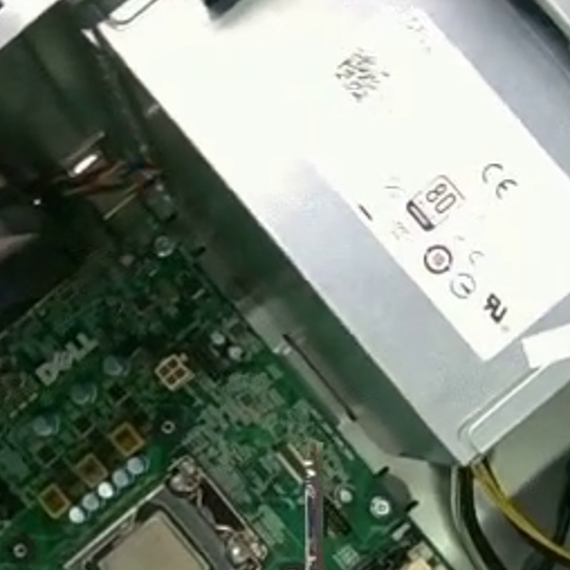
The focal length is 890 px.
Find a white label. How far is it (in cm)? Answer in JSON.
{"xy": [411, 135], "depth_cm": 20.7}
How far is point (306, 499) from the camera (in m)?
0.343
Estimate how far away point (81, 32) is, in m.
0.218
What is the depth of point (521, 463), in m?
0.355
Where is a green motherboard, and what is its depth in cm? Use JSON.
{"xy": [41, 564], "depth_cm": 34.6}
